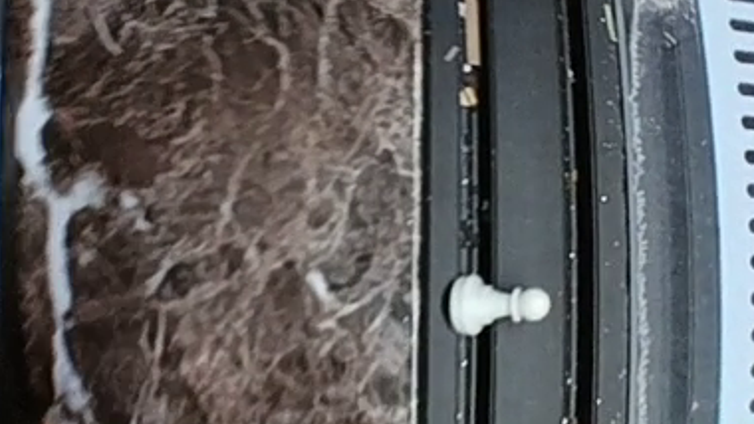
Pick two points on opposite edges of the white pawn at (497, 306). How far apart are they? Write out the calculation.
True size ≈ 2.6 cm
Edges: (449, 306), (550, 306)
Apparent size = 550 - 449 = 101 px
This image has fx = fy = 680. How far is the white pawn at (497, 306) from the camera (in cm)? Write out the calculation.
Distance from the camera = focal length × true size / apparent size = 680 × 2.6 / 101 = 17.5 cm
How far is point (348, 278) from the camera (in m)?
0.175
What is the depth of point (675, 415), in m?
0.172
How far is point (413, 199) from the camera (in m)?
0.181
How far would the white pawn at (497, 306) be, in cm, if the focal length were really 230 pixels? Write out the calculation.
Distance from the camera = focal length × true size / apparent size = 230 × 2.6 / 101 = 5.9 cm
